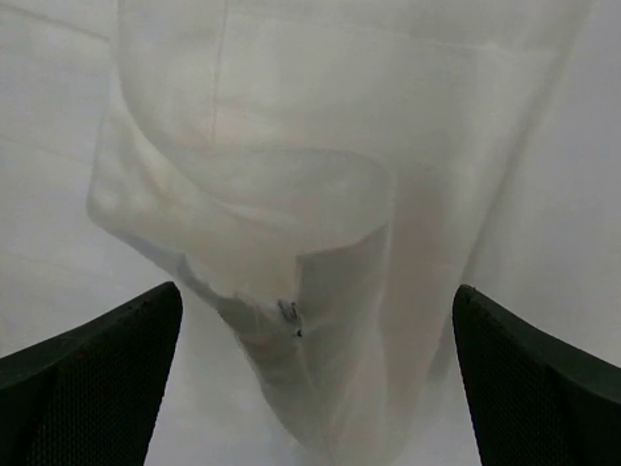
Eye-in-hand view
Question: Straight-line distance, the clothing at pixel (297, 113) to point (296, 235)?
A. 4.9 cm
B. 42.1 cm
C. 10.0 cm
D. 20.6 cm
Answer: A.

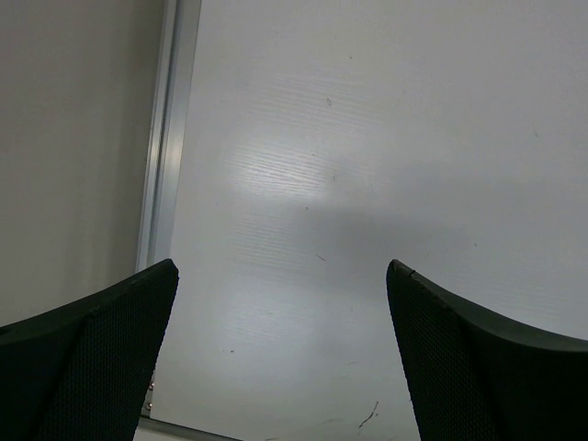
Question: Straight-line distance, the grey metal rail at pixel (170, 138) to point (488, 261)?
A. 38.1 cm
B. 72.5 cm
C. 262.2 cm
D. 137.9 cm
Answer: A.

